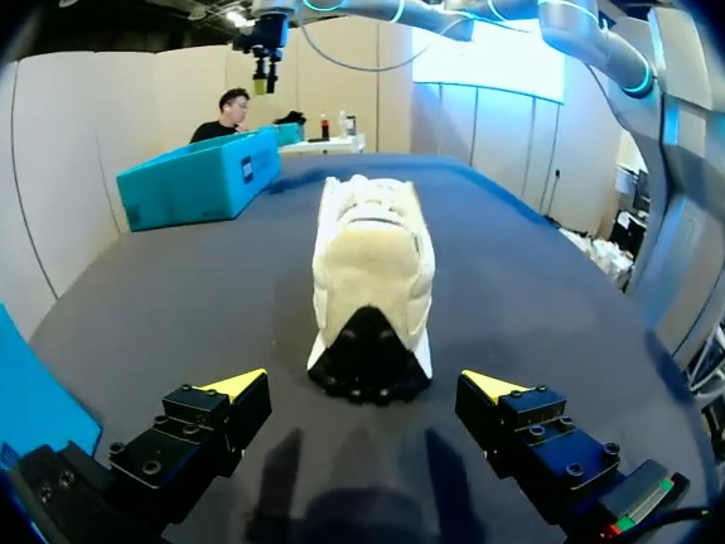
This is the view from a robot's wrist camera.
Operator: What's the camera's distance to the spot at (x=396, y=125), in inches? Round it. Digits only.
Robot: 79
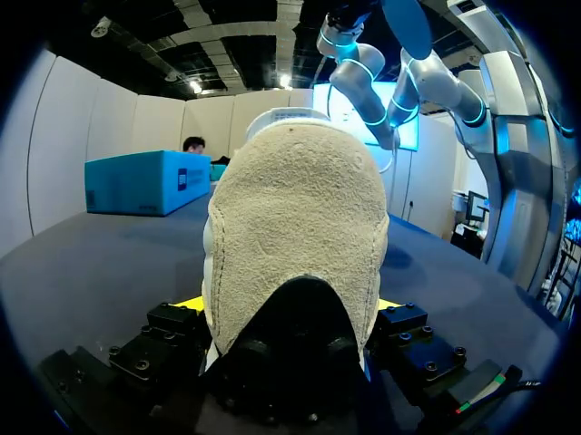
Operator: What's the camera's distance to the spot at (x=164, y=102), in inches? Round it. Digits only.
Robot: 73
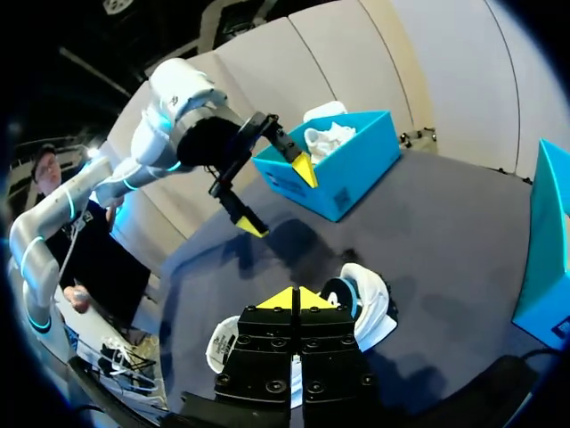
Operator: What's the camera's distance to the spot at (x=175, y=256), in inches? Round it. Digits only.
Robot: 29
